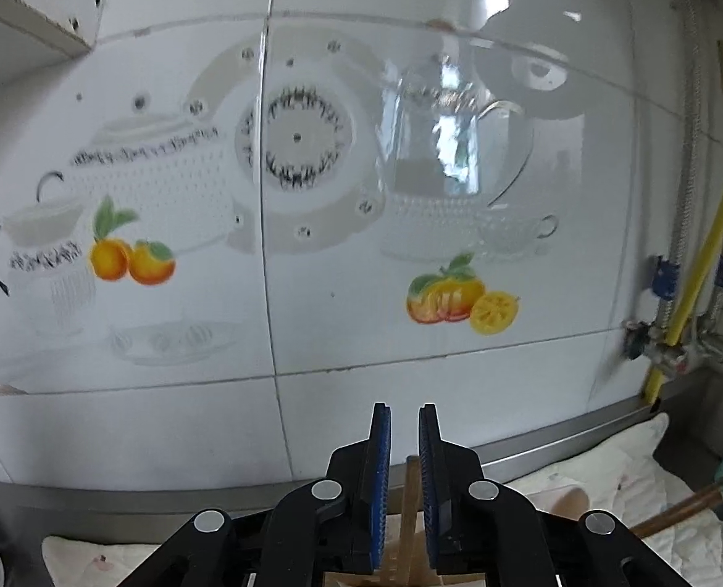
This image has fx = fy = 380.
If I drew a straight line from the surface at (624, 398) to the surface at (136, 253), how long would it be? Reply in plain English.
Straight-line distance, the surface at (624, 398) to the surface at (136, 253): 0.533 meters.
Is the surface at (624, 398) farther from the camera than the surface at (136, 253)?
Yes
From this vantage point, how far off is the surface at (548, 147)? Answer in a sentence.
The photo places the surface at (548, 147) at a depth of 0.262 meters.
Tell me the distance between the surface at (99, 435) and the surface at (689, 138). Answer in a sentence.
The estimated distance from the surface at (689, 138) to the surface at (99, 435) is 0.593 meters.
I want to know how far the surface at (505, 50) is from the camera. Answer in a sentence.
In camera coordinates, the surface at (505, 50) has a depth of 0.229 meters.
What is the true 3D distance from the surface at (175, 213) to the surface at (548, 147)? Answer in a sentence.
Going straight from the surface at (175, 213) to the surface at (548, 147) covers 0.276 meters.
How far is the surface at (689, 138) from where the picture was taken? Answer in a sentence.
Measured from the camera, the surface at (689, 138) is 0.239 meters away.
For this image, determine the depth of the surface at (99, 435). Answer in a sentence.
The photo places the surface at (99, 435) at a depth of 0.247 meters.
